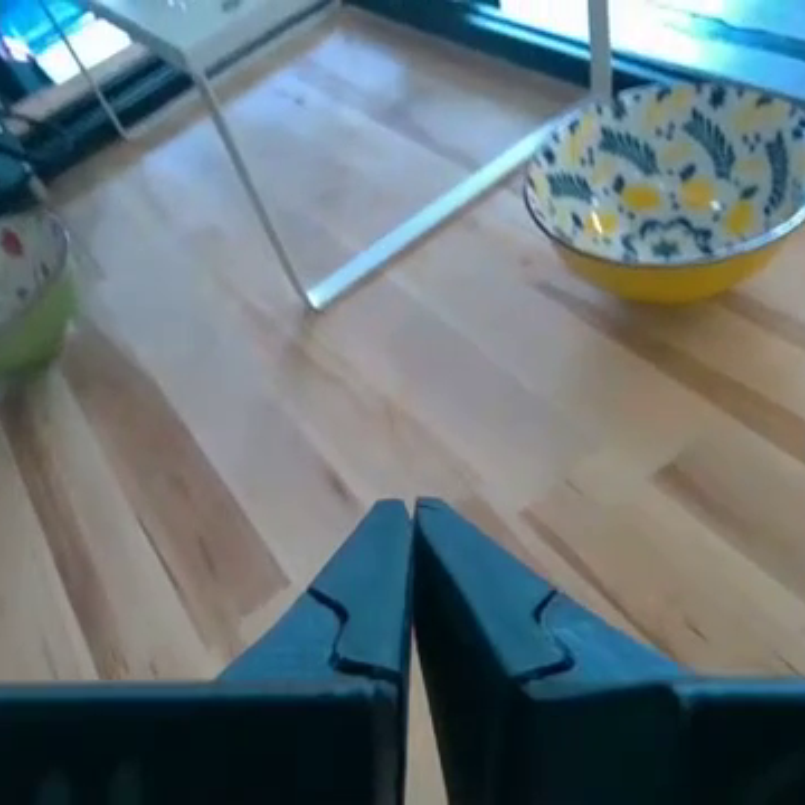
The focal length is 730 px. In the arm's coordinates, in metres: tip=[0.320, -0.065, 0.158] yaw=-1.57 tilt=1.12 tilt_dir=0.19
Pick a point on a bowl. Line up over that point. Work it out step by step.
Bowl: at (678, 171)
Going straight down, the gripper lands at: (568, 794)
Error right in the picture ≈ 0.105 m
Error up in the picture ≈ 0.258 m
Picture right, in the arm's axes = (cos(yaw), sin(yaw)) = (cos(-1.57), sin(-1.57)) = (0.001, -1.000)
Picture up, in the arm's axes = (-sin(yaw), cos(yaw)) = (1.000, 0.001)
Move = error right * picture right + error up * picture up = 0.105 * (0.001, -1.000) + 0.258 * (1.000, 0.001) = (0.258, -0.105) m
Goal = tip + move = (0.320, -0.065) + (0.258, -0.105) = (0.578, -0.170) m
Distance to move = sqrt(0.258^2 + (-0.105)^2) = 0.279 m
Lined up already (within 0.02 m)? 0.279 >= 0.02, so no
